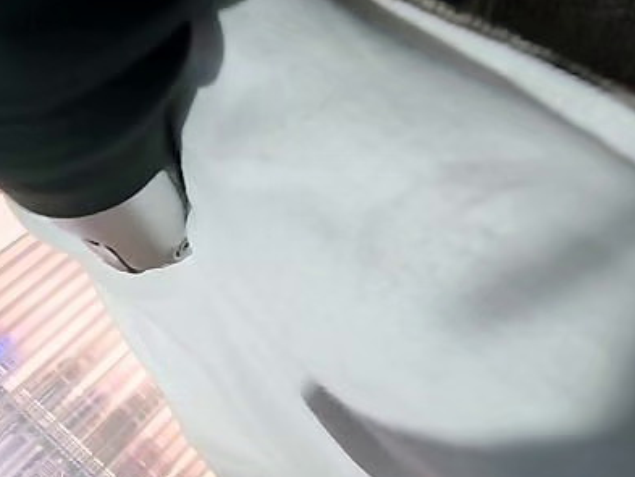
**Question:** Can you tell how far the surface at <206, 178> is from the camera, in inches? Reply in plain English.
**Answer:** The surface at <206, 178> has a depth from the camera of 3.5in.

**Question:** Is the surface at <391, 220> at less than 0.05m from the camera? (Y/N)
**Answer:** N

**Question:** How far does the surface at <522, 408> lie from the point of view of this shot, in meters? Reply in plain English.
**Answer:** Relative to the camera, the surface at <522, 408> sits at a depth of 0.078m.

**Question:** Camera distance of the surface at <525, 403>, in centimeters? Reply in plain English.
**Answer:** The z-distance from the camera to the surface at <525, 403> is 7.8cm.

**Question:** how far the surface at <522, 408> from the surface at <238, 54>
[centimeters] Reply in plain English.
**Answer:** A string stretched from the surface at <522, 408> to the surface at <238, 54> would measure 6.5cm.

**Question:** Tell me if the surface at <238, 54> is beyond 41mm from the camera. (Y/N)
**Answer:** Y

